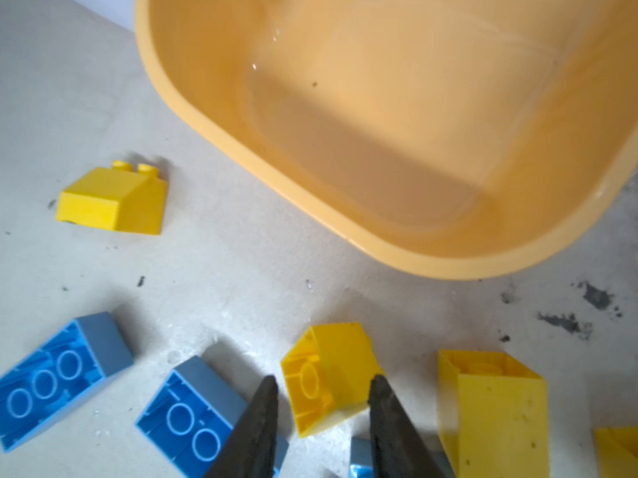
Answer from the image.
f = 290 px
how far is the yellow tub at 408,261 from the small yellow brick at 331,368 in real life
5.2 cm
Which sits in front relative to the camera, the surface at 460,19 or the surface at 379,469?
The surface at 379,469
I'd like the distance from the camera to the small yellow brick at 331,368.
11.0 cm
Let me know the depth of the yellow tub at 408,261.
8.3 cm
